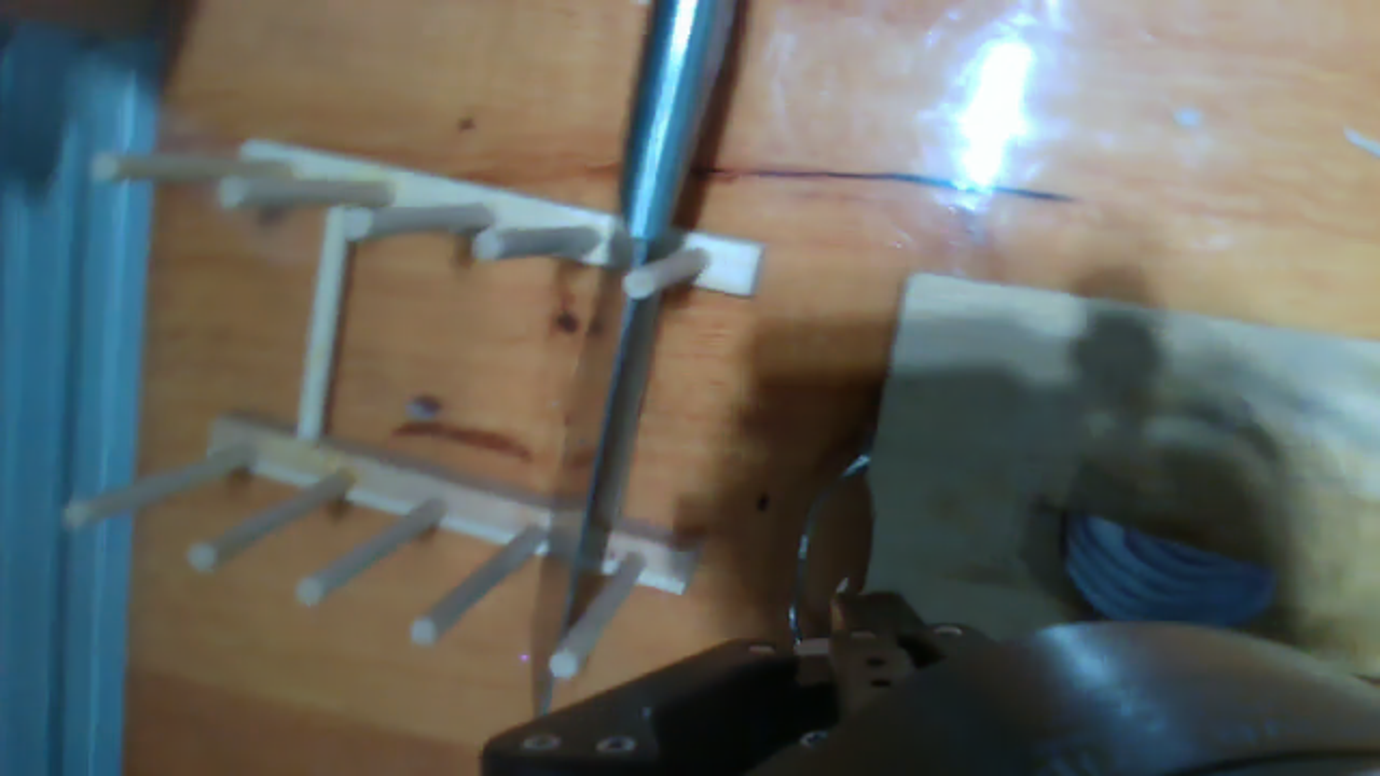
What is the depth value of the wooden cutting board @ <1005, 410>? Approximately 354mm.
